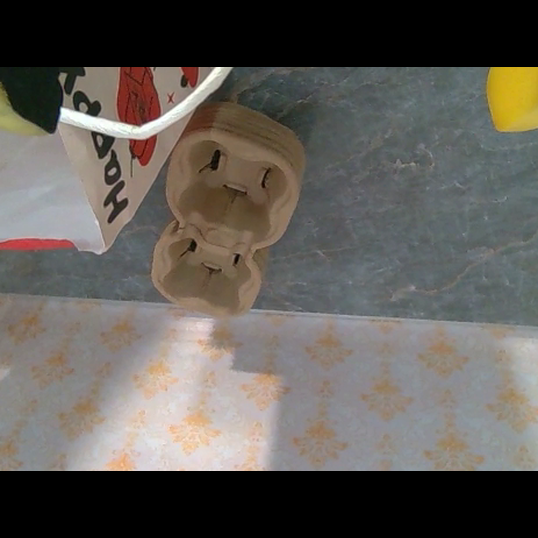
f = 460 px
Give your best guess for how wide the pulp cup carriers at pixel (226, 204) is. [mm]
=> Probably around 105 mm.
